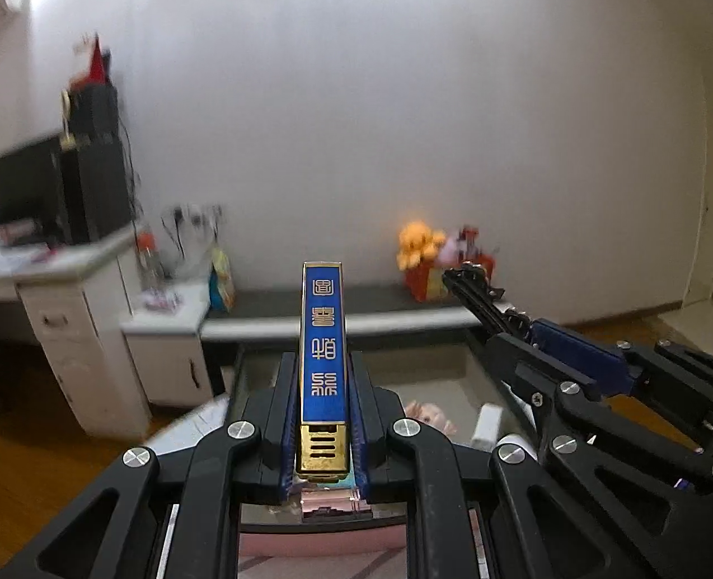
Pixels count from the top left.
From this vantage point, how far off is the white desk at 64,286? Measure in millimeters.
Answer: about 743mm
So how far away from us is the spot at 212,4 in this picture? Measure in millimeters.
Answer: about 920mm
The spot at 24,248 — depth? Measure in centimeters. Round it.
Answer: about 93cm
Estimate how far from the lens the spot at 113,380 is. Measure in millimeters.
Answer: about 903mm
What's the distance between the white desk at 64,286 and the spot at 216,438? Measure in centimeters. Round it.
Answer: about 106cm
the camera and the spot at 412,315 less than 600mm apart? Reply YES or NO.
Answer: NO
